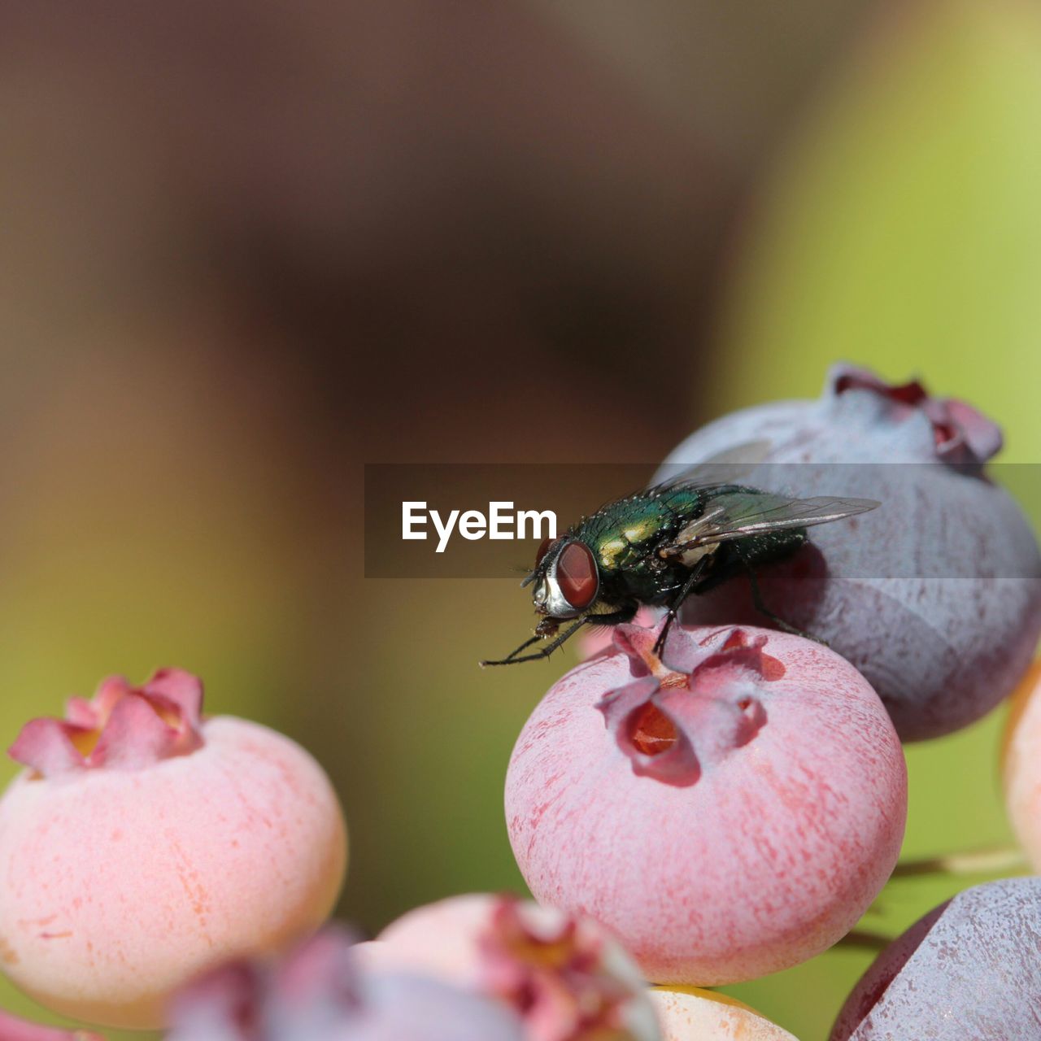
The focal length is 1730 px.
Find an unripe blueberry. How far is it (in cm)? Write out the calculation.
Pixel: (709, 800)
Opposite edges: (506, 791), (906, 807)
Size in pixels = √((906 − 506)² + (807 − 791)²) = 400 px
True size ≈ 1.3 cm
Depth = focal length × true size ÷ size in pixels = 1730 × 1.3 ÷ 400 = 5.6 cm
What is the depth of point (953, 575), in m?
0.067
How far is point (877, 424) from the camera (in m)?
0.071
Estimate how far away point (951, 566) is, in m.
0.067
